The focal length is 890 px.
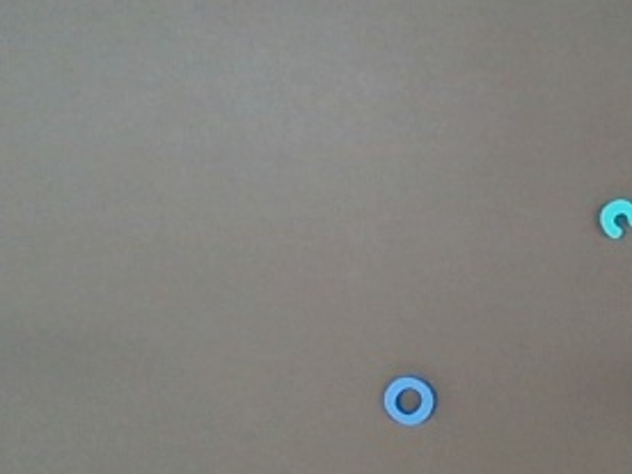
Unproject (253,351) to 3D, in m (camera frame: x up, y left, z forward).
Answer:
(-0.077, 0.040, 0.617)

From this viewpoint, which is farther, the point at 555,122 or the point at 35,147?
the point at 35,147

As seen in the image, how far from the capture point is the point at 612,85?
1.783ft

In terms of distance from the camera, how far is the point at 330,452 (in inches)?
24.04

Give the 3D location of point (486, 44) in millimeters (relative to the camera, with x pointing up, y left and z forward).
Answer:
(124, -109, 561)

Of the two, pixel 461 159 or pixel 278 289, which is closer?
pixel 461 159

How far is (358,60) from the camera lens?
0.582 meters

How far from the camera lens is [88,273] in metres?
0.641

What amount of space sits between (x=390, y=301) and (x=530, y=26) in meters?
0.201

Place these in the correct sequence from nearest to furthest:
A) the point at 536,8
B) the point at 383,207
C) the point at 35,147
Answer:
the point at 536,8 < the point at 383,207 < the point at 35,147

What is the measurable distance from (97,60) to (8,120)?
7.5 centimetres

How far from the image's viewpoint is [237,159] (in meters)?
0.608

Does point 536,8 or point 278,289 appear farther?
point 278,289

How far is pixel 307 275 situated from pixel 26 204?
199 mm

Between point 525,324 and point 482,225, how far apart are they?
7.1 cm

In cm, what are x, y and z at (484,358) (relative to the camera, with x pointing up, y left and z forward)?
(-8.0, -11.2, 57.9)

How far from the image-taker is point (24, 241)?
25.57 inches

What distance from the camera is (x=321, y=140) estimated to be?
1.944 ft

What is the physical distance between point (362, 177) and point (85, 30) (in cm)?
20.8

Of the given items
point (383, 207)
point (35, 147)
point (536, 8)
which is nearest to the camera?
point (536, 8)

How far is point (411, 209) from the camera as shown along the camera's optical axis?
58.3 cm

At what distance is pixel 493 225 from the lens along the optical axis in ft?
1.872

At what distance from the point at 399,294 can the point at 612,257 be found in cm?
14.2
